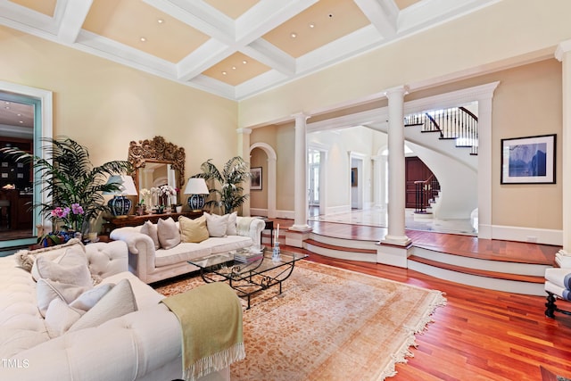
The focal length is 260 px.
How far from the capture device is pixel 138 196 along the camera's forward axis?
490cm

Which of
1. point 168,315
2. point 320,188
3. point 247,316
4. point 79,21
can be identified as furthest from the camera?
point 320,188

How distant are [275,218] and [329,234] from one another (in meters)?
3.00

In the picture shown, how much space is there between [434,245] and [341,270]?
1.62 metres

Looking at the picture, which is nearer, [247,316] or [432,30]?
[247,316]

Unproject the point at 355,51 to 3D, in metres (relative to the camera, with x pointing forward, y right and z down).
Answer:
(4.35, 1.19, -2.36)

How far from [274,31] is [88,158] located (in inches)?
147

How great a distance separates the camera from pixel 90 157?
4340mm

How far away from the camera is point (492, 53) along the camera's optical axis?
3.26 metres

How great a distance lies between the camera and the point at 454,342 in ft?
7.27

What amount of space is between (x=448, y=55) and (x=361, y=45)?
131cm

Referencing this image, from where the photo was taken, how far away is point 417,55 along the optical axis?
3.82m

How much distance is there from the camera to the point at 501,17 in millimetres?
3195

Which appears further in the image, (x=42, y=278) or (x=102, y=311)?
(x=42, y=278)

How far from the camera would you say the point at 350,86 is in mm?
4570

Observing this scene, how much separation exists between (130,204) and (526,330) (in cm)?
554

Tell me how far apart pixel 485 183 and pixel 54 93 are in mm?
7295

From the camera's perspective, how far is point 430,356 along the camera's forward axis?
2037mm

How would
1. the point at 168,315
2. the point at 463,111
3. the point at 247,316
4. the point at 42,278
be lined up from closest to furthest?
1. the point at 168,315
2. the point at 42,278
3. the point at 247,316
4. the point at 463,111

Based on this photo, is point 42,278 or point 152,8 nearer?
point 42,278

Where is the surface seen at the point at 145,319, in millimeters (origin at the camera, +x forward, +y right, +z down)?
(1163, -632, 586)

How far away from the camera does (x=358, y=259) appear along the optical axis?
4566mm

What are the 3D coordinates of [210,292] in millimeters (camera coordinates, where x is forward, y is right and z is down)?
(1442, -423, 571)
